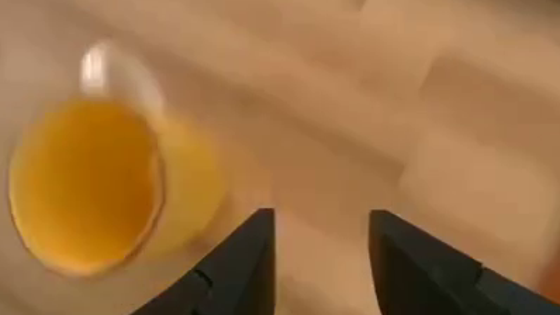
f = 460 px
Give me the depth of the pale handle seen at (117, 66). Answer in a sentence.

From the lens, the pale handle seen at (117, 66) is about 33.4 cm away.

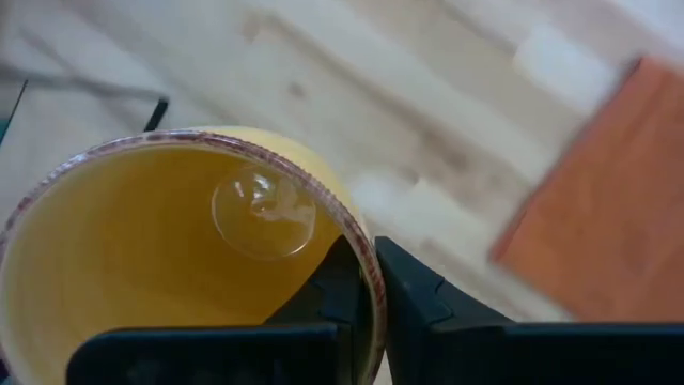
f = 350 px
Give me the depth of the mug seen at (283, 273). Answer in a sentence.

From the lens, the mug seen at (283, 273) is about 15.4 cm away.

